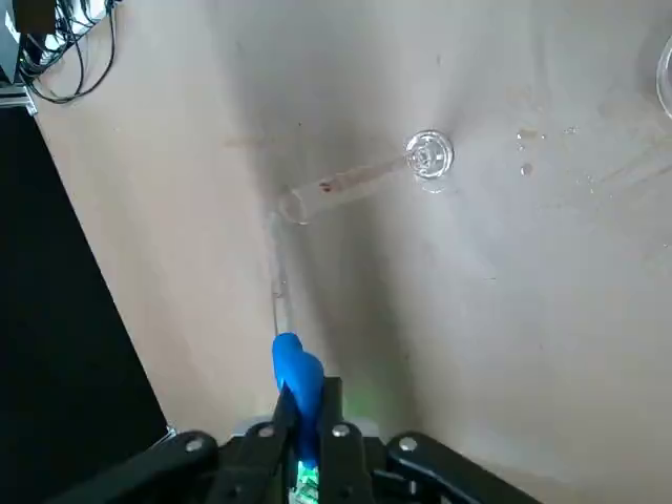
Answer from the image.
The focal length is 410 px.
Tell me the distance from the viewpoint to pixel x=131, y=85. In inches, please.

It's about 32.5 in away.

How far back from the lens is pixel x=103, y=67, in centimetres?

Close to 86.1 cm.

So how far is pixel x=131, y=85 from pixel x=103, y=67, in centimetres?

It's about 10.2 cm.

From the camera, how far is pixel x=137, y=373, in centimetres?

Depth: 138.4 cm.

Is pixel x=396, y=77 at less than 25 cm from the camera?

no

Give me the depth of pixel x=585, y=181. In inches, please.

About 16.7 in.

